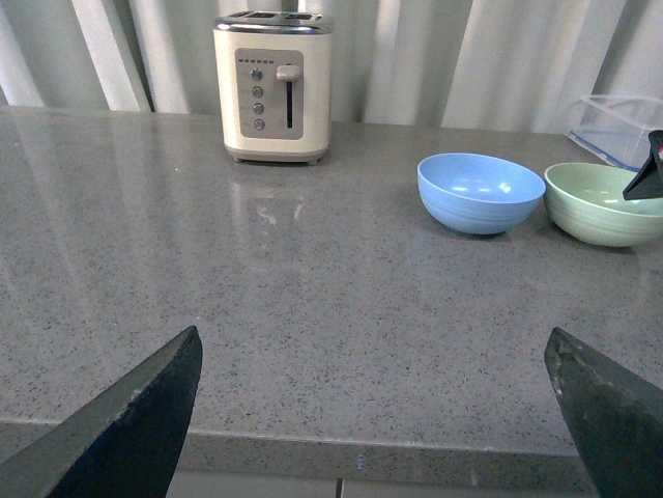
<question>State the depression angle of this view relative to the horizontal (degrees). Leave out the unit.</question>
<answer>31</answer>
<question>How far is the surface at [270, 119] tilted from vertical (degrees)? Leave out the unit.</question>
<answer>2</answer>
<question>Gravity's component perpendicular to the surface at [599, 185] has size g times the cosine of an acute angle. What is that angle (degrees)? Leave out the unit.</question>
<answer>61</answer>
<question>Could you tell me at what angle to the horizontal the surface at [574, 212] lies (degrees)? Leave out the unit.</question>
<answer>73</answer>
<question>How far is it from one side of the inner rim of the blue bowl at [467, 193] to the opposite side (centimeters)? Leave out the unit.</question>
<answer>12</answer>
